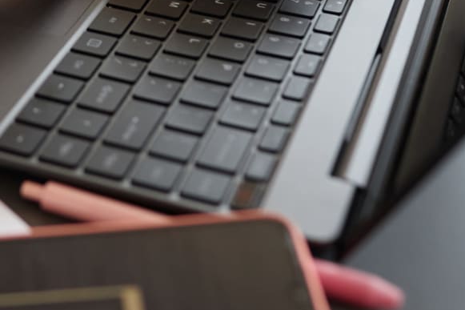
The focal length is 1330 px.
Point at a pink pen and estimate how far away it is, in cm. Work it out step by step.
Position in the image: (116, 209)
Endpoints: (23, 183), (401, 302)
Apparent size = sqrt((401 - 23)**2 + (302 - 183)**2) = 396 px
Actual size ~ 14.2 cm
Distance = focal length * actual size / apparent size = 1330 * 14.2 / 396 = 47.7 cm
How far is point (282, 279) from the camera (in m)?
0.444
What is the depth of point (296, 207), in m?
0.486
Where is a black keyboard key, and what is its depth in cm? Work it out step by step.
Position in the image: (134, 125)
Endpoints: (110, 143), (159, 106)
Apparent size = sqrt((159 - 110)**2 + (143 - 106)**2) = 61 px
Actual size ~ 2.4 cm
Distance = focal length * actual size / apparent size = 1330 * 2.4 / 61 = 52.3 cm
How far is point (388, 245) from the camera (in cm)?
48.7
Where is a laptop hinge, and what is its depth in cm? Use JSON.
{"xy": [388, 63], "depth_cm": 56.1}
